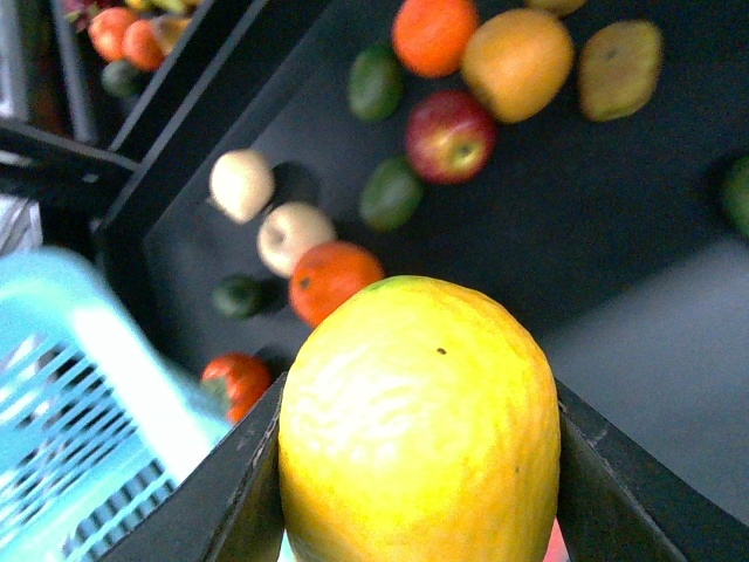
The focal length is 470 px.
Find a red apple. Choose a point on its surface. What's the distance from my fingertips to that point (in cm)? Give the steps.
Where the fingertips would meet: pixel (411, 391), depth ≈ 10.0 cm
Red apple: pixel (451, 131), depth ≈ 41.7 cm
Forward = object depth − fingertip depth = 41.7 − 10.0 = 31.7 cm
Right of the fingertips ≈ 6.0 cm
Down from the fingertips ≈ -16.2 cm
Distance = √(forward² + right² + down²) = √(31.7² + 6.0² + (-16.2)²) = 36.1 cm
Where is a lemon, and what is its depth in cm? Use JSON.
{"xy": [419, 420], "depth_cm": 6.8}
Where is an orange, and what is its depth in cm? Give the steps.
Position in the image: (519, 57)
Edge pixels: (483, 24), (554, 95)
Span in the image = √((554 − 483)² + (95 − 24)²) = 100 px
True span ≈ 8.7 cm
Distance = focal length × true span / span in the image = 470 × 8.7 / 100 = 40.9 cm
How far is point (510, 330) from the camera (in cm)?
8.2
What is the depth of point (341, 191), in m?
0.57
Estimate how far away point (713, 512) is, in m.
0.06
